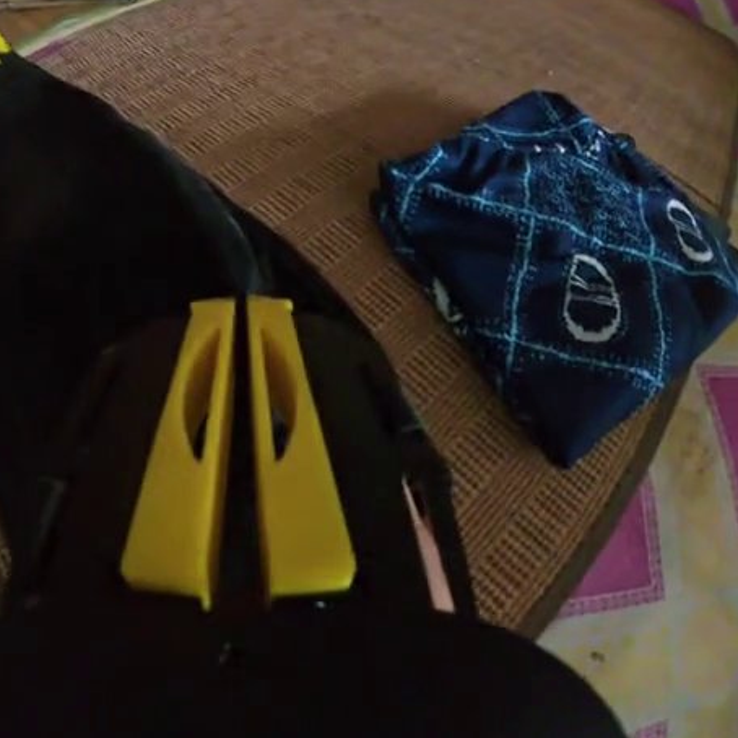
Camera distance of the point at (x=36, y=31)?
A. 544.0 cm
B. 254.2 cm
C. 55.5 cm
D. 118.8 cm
C. 55.5 cm
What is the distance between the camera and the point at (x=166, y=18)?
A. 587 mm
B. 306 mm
A. 587 mm
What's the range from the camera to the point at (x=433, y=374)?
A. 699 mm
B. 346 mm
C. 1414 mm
B. 346 mm
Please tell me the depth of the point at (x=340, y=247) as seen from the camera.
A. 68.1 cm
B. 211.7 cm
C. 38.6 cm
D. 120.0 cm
C. 38.6 cm
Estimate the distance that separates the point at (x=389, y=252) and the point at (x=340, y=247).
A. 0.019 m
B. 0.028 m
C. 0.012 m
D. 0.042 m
D. 0.042 m
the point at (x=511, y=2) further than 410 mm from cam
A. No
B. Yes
B. Yes
